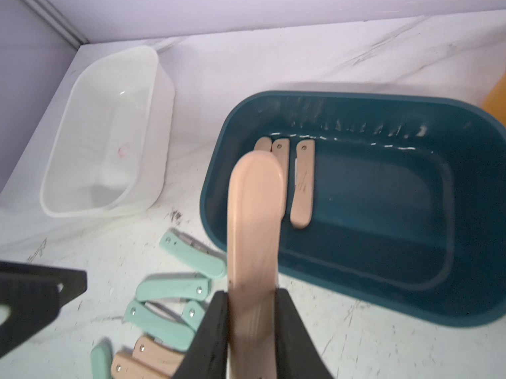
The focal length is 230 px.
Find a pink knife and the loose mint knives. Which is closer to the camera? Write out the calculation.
Pink knife: at (256, 204), depth ≈ 9.2 cm
Loose mint knives: at (193, 252), depth ≈ 27.2 cm
Compare the depths: 9.2 < 27.2
Answer: pink knife
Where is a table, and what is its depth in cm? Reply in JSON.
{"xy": [365, 63], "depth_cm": 30.1}
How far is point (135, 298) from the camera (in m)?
0.283
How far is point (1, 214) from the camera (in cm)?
41.7
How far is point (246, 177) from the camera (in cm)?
9.1
